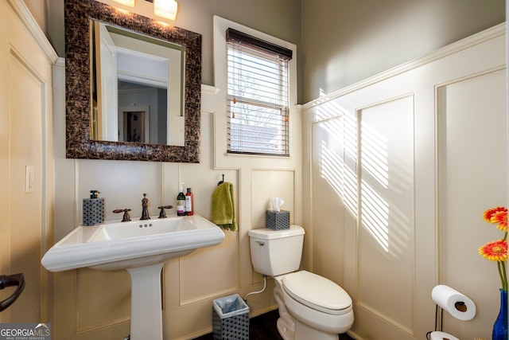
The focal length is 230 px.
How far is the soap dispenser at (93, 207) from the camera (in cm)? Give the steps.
Endpoints: (93, 190), (93, 225)
True size ~ 20.2 cm
Size in pixels = 225 - 190 = 35 px
Distance = focal length * true size / size in pixels = 230 * 20.2 / 35 = 132.7 cm
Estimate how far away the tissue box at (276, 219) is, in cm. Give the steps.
Endpoints: (265, 220), (289, 220)
True size ~ 19.8 cm
Size in pixels = 289 - 265 = 24 px
Distance = focal length * true size / size in pixels = 230 * 19.8 / 24 = 189.8 cm
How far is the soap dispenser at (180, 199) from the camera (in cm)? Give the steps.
Endpoints: (180, 183), (180, 215)
True size ~ 22.0 cm
Size in pixels = 215 - 183 = 32 px
Distance = focal length * true size / size in pixels = 230 * 22.0 / 32 = 158.1 cm
